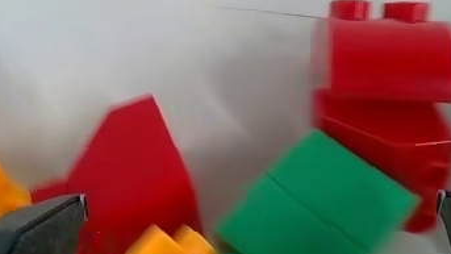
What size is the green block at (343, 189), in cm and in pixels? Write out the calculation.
Actual size ≈ 3.0 cm
Edge pixels: (290, 151), (397, 228)
Apparent size = √((397 - 290)² + (228 - 151)²) = 132 px
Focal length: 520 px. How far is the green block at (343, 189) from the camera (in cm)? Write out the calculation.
Depth = focal length × actual size / apparent size = 520 × 3.0 / 132 = 11.8 cm
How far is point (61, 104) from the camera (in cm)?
16.3
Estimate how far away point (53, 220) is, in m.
0.086
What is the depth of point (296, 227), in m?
0.113
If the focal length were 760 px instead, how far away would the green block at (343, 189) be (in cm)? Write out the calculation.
Depth = focal length × actual size / apparent size = 760 × 3.0 / 132 = 17.3 cm
